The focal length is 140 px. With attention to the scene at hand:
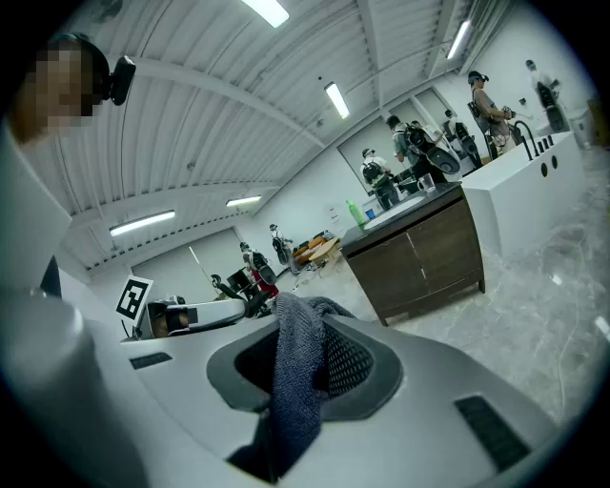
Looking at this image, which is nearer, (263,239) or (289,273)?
(289,273)

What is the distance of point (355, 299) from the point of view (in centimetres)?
155.2

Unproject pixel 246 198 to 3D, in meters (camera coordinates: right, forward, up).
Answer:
(-1.559, 3.536, 1.176)

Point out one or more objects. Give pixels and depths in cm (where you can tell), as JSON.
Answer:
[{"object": "cabinet", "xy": [428, 253], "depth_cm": 67.0}, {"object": "dark blue-grey cloth", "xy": [297, 381]}]

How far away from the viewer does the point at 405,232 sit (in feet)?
2.284

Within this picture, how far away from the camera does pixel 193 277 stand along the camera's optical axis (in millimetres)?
3421

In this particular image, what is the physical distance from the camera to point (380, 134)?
314.0cm

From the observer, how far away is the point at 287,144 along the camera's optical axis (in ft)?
9.652

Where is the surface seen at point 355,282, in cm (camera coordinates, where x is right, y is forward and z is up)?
(68.4, 192.0, -54.5)

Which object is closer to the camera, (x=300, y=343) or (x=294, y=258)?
(x=300, y=343)

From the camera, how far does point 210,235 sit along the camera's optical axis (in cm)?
420.6

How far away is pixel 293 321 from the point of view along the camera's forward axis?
90 millimetres

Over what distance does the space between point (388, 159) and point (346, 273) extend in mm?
3308

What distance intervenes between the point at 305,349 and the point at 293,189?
4840mm

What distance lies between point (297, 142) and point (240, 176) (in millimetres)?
1616

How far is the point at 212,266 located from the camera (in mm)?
3922

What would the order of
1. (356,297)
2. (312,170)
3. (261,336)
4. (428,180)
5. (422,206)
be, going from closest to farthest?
(261,336)
(422,206)
(428,180)
(356,297)
(312,170)

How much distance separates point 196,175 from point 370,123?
444.8 cm
